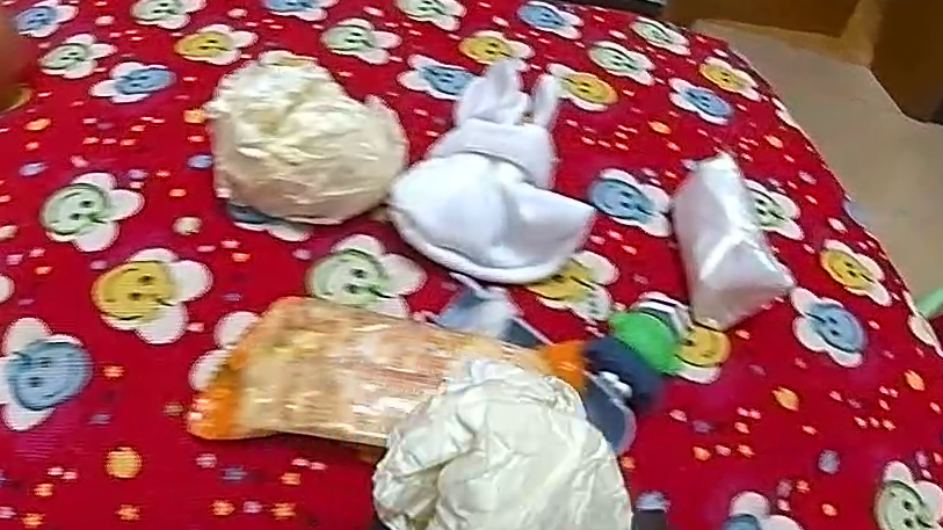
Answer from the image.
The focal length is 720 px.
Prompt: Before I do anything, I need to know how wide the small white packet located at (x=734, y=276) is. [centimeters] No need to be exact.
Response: 3 centimeters.

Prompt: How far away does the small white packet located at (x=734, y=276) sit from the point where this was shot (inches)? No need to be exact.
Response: 10 inches.

